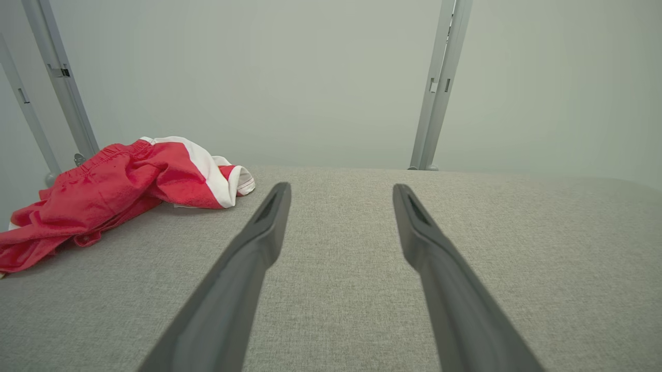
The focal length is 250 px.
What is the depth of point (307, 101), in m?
0.691
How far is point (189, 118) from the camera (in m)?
0.711
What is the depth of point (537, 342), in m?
0.194
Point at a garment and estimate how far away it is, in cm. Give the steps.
Location: (152, 171)
Edges: (103, 149), (125, 221)
Span in the image = √((125 − 103)² + (221 − 149)²) = 75 px
Actual span ≈ 9.1 cm
Depth = focal length × actual span ÷ span in the image = 250 × 9.1 ÷ 75 = 30.3 cm
